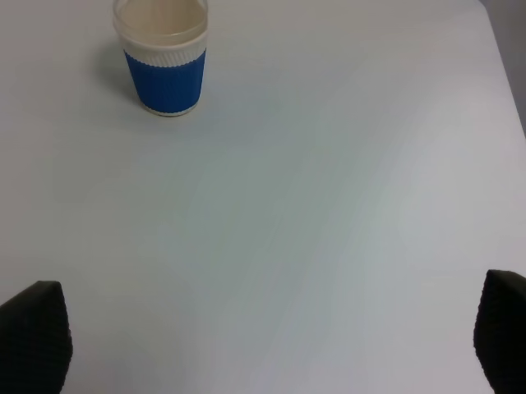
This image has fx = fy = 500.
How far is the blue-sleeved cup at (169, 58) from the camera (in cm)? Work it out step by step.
True size ≈ 5.2 cm
Edge pixels: (126, 58), (205, 58)
Size in the image = 205 − 126 = 79 px
Distance = focal length × true size ÷ size in the image = 500 × 5.2 ÷ 79 = 32.9 cm
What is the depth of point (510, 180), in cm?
37.6
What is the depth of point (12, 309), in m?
0.100
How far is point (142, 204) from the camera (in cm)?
32.4
